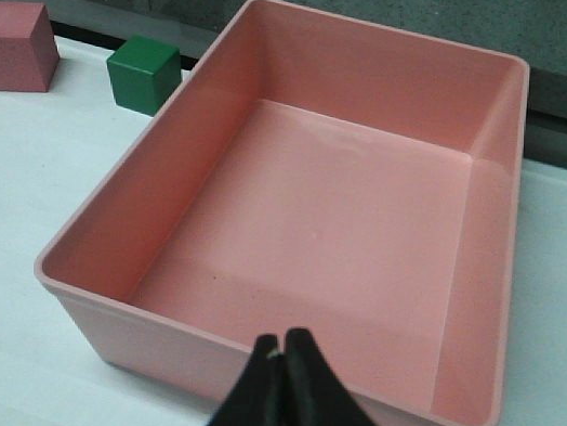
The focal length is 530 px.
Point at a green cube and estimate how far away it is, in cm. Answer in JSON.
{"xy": [145, 65], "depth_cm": 48.3}
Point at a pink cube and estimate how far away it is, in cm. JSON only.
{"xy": [8, 39], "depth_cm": 47.8}
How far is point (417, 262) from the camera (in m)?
0.420
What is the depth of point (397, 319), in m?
0.385
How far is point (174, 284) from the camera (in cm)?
39.1
